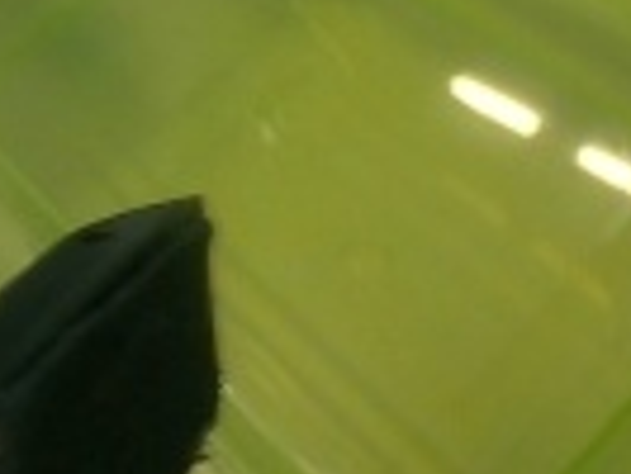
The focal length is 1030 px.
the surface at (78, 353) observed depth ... 0.074 m
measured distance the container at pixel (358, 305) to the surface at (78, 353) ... 0.117 m
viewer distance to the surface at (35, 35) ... 0.256 m
